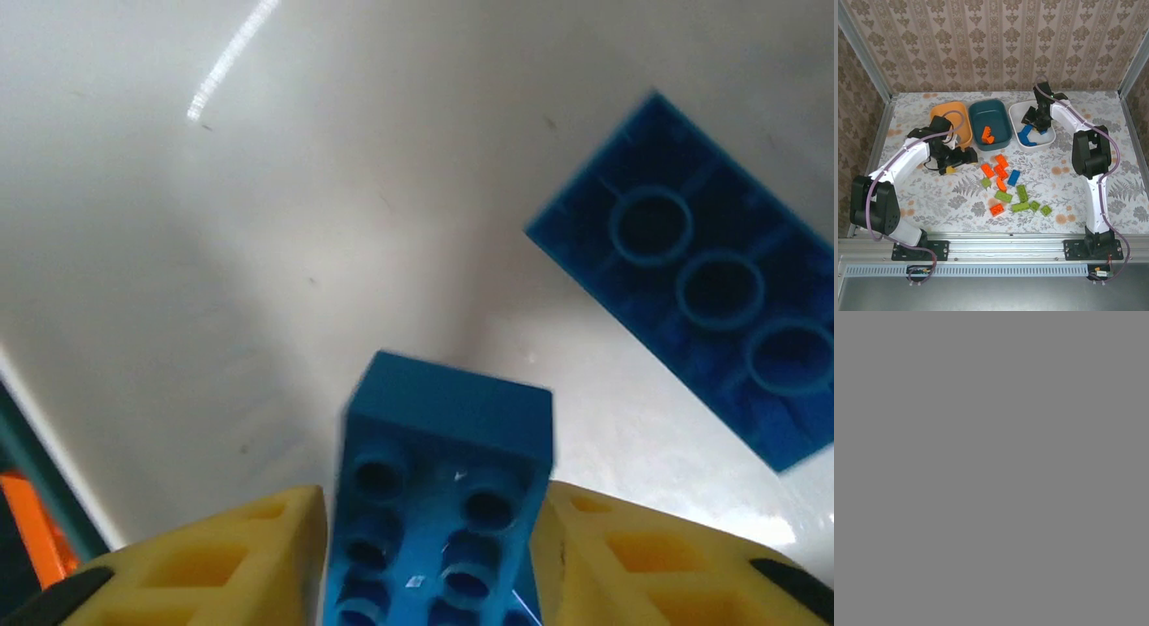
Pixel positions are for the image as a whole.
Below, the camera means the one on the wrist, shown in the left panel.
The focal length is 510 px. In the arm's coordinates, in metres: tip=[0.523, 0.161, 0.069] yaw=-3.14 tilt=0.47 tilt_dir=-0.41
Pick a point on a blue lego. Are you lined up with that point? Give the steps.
Blue lego: pixel (443, 445)
Going straight down, the gripper lands at: (426, 506)
Offset right in the image ≈ 0.009 m
Offset up in the image ≈ 0.021 m
Image right, in the arm's axes = (cos(yaw), sin(yaw)) = (cos(-3.14), sin(-3.14)) = (-1.000, -0.002)
Image up, in the arm's axes = (-sin(yaw), cos(yaw)) = (0.002, -1.000)
Move = offset right × image right + offset up × image up = 0.009 × (-1.000, -0.002) + 0.021 × (0.002, -1.000) = (-0.009, -0.021) m
Goal = tip + move = (0.523, 0.161) + (-0.009, -0.021) = (0.514, 0.140) m
Distance to move = √((-0.009)² + (-0.021)²) = 0.023 m
Lined up (within 0.02 m)? 0.023 ≥ 0.02, so no
